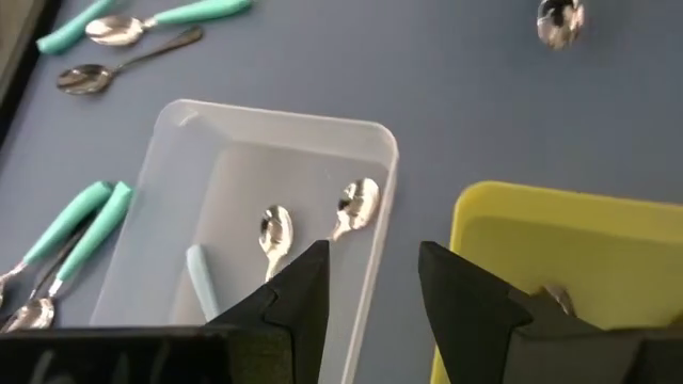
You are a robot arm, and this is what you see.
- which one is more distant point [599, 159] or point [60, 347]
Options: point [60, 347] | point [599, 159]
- point [599, 159]
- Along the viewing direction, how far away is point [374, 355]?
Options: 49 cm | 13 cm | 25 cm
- 25 cm
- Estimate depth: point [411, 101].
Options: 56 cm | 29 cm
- 29 cm
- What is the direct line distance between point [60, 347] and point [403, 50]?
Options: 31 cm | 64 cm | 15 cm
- 31 cm
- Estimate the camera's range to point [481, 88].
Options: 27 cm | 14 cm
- 27 cm
